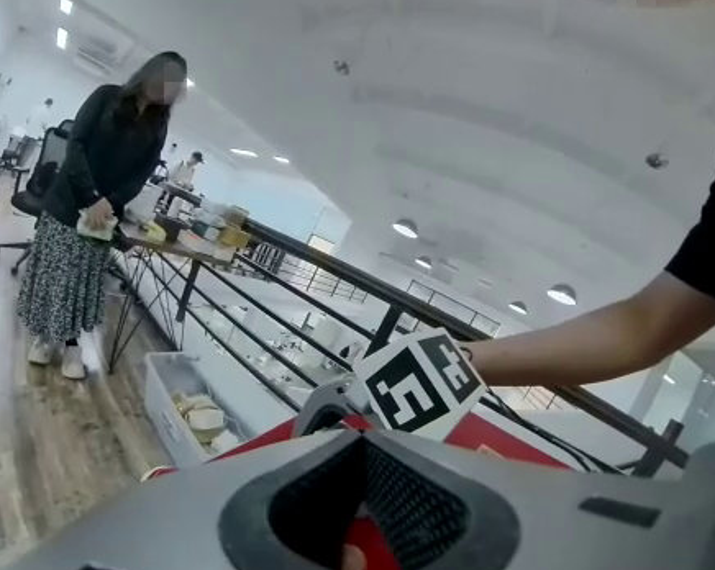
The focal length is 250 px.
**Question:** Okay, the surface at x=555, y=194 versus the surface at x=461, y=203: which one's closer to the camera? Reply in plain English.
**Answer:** I'd say the surface at x=555, y=194.

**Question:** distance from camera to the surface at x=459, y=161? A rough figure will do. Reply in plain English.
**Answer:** It's roughly 3.9 metres from the lens.

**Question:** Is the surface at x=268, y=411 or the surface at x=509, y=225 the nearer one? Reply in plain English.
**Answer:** The closer one is the surface at x=268, y=411.

